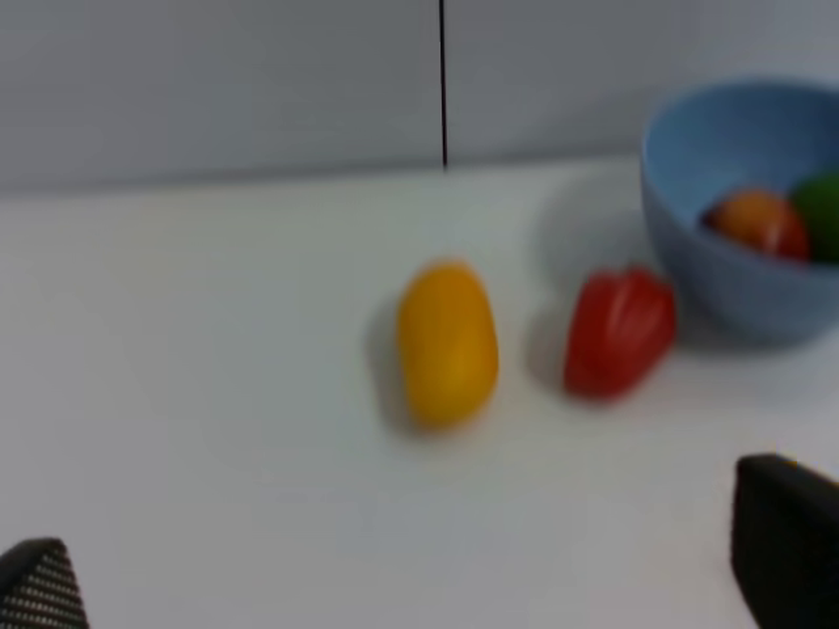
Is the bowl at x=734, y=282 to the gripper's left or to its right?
Right.
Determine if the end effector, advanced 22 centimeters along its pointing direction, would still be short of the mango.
Yes.
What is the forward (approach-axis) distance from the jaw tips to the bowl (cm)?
Approximately 29.1 centimeters.
